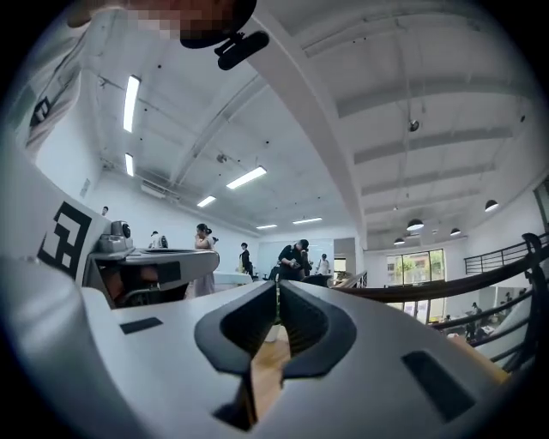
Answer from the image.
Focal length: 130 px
> distance camera the surface at (307, 165)
Use m. Reply in plain English.
Close to 3.55 meters.
> Depth of the surface at (190, 149) from the viewer? Use m. Reply in plain English.
2.88 meters from the camera.
> From this vantage point, how far off is the surface at (335, 207)? Use m. Reply in plain English.
I'd say 5.57 meters.
> closer one? the surface at (275, 201) / the surface at (237, 280)
Reply in plain English.
Going with the surface at (237, 280).
